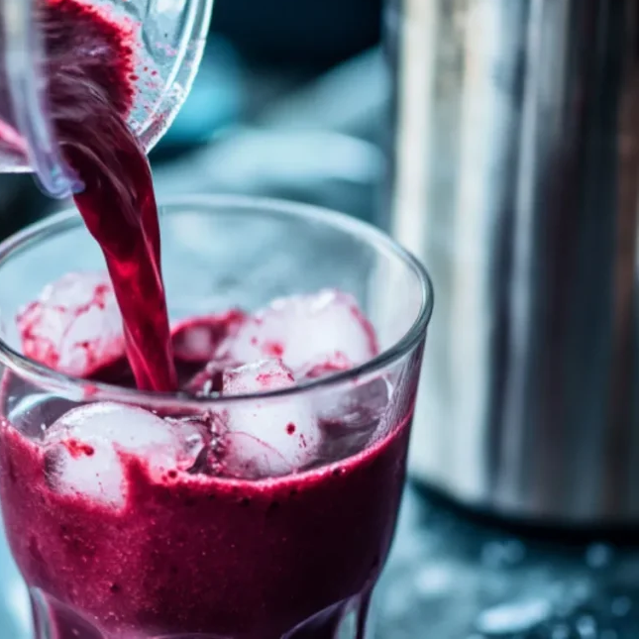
[INFO] the ice cube near x=303, y=334–point x=48, y=0 distance: 9.3 centimeters
[INFO] point x=159, y=112 z-depth: 36.5 centimeters
[INFO] d(point x=456, y=411, point x=240, y=501): 11.6 centimeters
[INFO] point x=240, y=501 vs point x=456, y=411 nearer camera: Point x=240, y=501
